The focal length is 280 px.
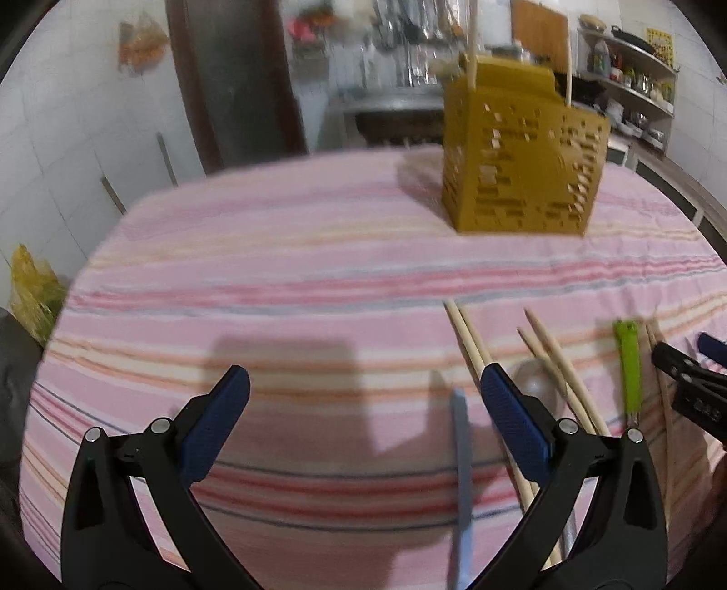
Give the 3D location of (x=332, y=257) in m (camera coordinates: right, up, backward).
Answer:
(-0.024, 0.025, -0.219)

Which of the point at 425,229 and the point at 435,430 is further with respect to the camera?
the point at 425,229

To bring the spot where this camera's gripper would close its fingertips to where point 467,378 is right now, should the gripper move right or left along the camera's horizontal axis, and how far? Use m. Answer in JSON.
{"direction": "right", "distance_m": 0.058}

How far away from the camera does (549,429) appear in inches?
2.40

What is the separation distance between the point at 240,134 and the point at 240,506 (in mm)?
1665

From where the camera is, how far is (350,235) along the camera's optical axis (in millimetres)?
238

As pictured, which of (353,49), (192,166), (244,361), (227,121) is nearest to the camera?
(244,361)

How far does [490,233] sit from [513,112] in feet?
0.359

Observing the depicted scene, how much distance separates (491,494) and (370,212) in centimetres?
24.3

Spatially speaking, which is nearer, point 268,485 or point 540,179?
point 268,485

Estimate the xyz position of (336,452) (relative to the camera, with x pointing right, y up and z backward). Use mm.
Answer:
(-13, -80, -121)

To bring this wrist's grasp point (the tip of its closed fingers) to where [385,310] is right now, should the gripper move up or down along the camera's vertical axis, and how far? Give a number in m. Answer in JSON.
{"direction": "up", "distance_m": 0.021}

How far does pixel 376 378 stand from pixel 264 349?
0.072 metres

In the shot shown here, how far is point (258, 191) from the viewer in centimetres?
31.9

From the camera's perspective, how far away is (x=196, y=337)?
172 mm

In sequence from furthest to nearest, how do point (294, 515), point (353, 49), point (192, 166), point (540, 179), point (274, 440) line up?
1. point (192, 166)
2. point (353, 49)
3. point (540, 179)
4. point (274, 440)
5. point (294, 515)

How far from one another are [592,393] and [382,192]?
265 millimetres

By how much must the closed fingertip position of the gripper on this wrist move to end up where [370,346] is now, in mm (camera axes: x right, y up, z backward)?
(4, 1, -32)

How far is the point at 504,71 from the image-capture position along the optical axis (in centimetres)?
18.3

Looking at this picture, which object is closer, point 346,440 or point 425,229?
point 346,440

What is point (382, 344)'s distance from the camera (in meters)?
0.163

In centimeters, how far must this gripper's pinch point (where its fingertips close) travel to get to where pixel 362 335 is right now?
3.9

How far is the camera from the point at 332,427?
0.429 ft

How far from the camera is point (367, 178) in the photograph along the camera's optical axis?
31.5cm

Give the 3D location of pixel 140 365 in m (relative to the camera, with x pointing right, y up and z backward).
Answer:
(-0.165, -0.056, -0.154)

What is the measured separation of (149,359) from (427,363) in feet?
0.637

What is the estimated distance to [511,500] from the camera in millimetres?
91
